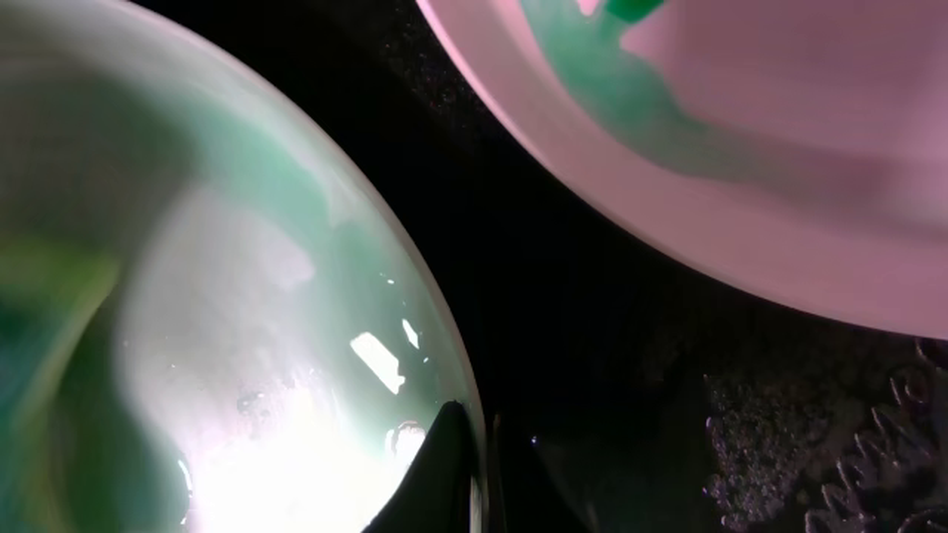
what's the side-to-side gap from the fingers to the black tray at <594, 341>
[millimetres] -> 25 mm to the right
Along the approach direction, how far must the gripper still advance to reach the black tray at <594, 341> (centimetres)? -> 0.9 cm
